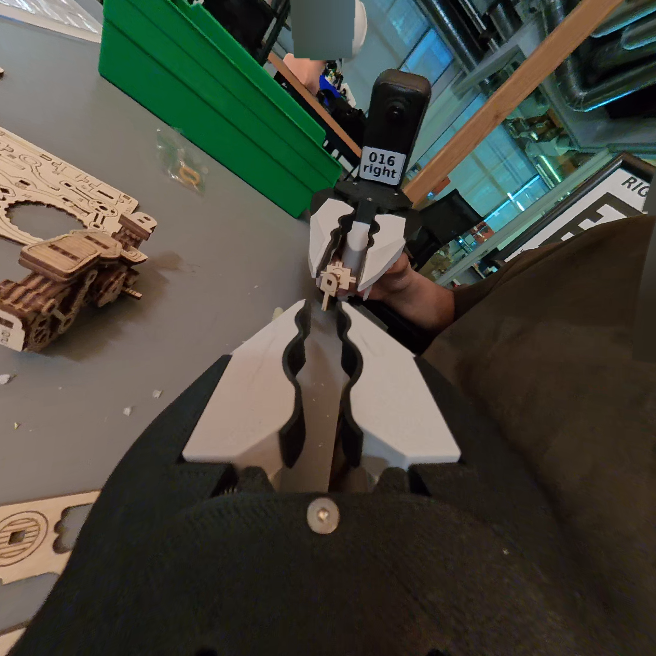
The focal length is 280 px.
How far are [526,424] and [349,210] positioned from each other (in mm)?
213

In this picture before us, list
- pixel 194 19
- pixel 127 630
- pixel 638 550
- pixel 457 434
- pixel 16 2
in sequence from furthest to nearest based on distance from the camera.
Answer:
pixel 194 19
pixel 16 2
pixel 638 550
pixel 457 434
pixel 127 630

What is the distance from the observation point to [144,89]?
30.8 centimetres

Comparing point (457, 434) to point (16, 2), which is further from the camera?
point (16, 2)

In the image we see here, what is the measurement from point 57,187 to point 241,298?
13.2 cm

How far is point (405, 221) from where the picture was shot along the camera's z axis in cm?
22.4

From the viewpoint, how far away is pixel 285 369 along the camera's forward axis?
0.291 ft

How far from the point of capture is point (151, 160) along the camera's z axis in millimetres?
270

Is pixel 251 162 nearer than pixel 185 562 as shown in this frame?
No

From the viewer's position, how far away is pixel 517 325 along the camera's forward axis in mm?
260

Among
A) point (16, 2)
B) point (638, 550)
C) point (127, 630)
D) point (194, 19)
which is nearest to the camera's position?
point (127, 630)

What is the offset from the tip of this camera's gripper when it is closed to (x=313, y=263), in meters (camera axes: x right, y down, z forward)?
(-0.009, -0.026, 0.018)

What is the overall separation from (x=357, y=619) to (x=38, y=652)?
4.5cm

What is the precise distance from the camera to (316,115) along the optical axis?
1.390m

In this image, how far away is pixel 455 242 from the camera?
4647mm

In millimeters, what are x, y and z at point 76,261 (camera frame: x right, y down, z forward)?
(-98, -26, 108)

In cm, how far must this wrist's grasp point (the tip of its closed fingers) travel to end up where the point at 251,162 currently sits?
31.8

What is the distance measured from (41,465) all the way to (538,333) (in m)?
0.324

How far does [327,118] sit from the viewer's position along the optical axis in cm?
128.0

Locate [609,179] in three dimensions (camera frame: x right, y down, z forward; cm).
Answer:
(59.3, -31.3, 58.0)

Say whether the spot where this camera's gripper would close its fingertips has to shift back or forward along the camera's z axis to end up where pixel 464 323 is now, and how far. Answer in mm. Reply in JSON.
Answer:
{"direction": "forward", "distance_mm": 161}

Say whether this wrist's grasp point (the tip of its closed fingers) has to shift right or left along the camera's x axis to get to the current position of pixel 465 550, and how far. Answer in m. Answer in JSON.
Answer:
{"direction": "right", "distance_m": 0.023}

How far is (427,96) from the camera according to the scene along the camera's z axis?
0.681 ft

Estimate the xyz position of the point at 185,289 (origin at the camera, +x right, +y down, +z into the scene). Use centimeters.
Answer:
(-10.4, -2.8, 20.0)

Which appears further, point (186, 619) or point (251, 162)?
point (251, 162)

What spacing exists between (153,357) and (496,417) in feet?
0.827

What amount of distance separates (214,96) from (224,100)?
0.035 feet
